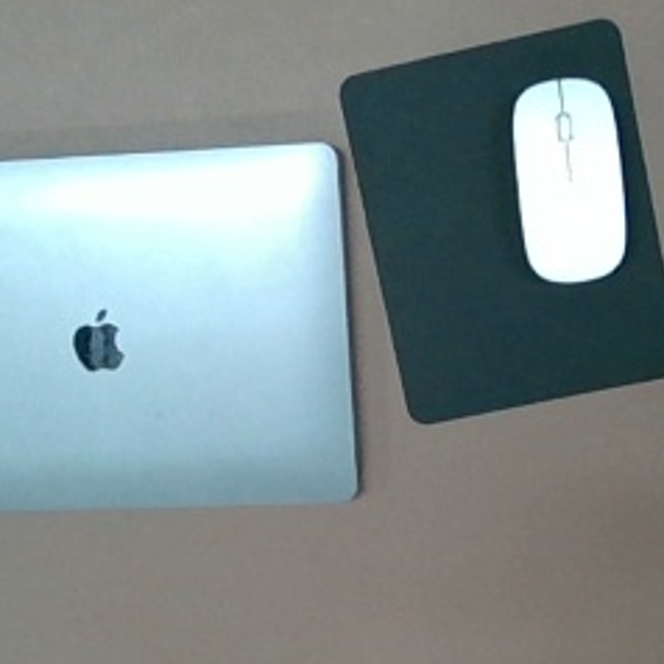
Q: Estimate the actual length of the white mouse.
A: 11.1 centimeters
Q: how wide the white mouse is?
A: 5.7 centimeters
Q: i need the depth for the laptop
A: 64.7 centimeters
